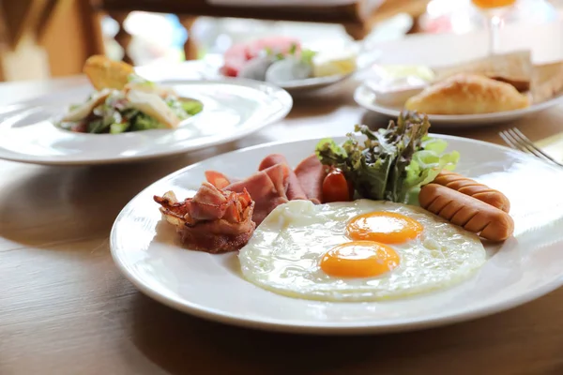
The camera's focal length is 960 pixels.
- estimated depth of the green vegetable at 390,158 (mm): 672
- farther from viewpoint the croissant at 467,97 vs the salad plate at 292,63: salad plate
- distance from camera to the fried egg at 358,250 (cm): 59
